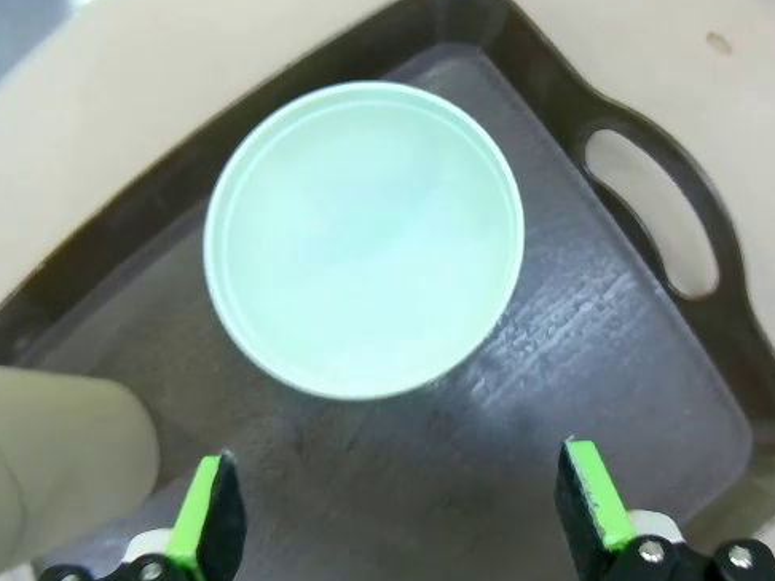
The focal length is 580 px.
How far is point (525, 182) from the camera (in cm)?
25.0
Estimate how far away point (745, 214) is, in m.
0.249
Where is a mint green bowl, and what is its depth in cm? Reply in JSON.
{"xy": [364, 262], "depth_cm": 21.3}
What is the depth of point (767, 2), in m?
0.259
